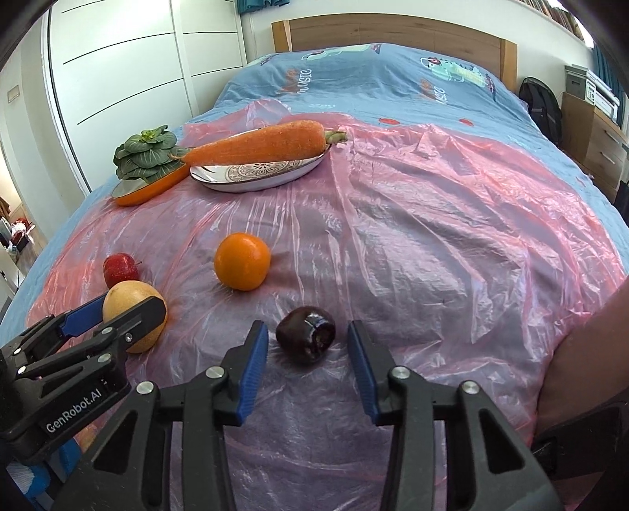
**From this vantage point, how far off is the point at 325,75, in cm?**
72.6 centimeters

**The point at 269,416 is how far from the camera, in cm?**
9.9 centimeters

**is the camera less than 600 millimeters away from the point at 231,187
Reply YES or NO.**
YES

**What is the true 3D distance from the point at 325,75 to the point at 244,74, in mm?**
404 millimeters

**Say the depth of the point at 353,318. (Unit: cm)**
12.6 centimeters

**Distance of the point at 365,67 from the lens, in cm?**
66.4 centimeters

